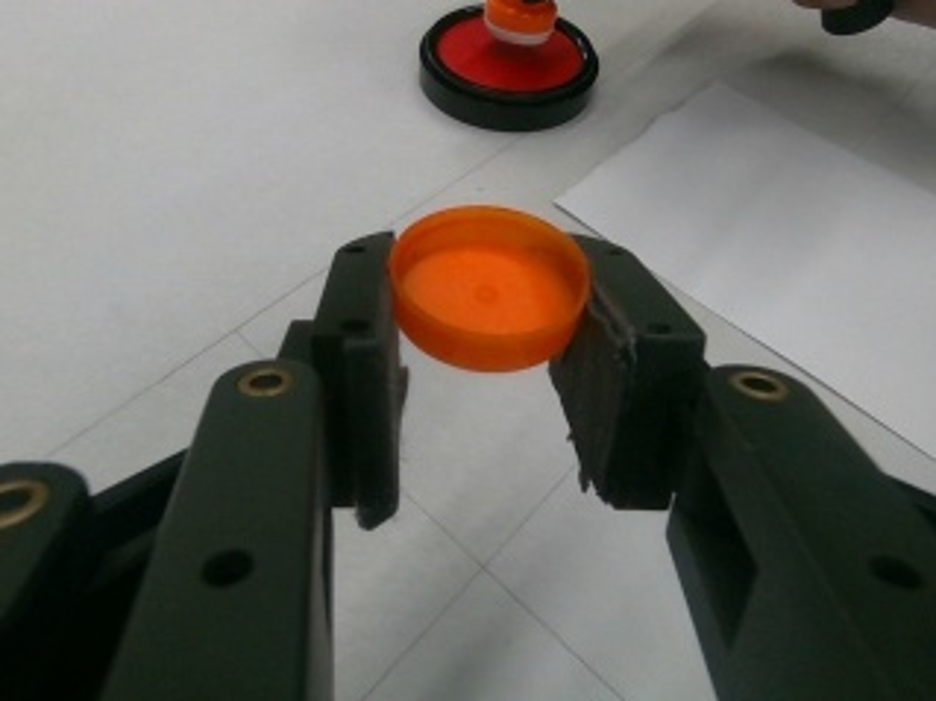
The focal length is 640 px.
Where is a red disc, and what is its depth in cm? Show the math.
Position in the image: (500, 65)
Opposite edges: (438, 46), (580, 68)
Span in the image = √((580 − 438)² + (68 − 46)²) = 144 px
Physical span ≈ 5.5 cm
Depth = focal length × physical span ÷ span in the image = 640 × 5.5 ÷ 144 = 24.4 cm
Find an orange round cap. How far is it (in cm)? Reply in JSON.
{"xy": [488, 268], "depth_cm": 10.8}
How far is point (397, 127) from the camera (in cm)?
23.3
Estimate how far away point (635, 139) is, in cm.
23.6
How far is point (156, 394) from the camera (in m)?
0.164
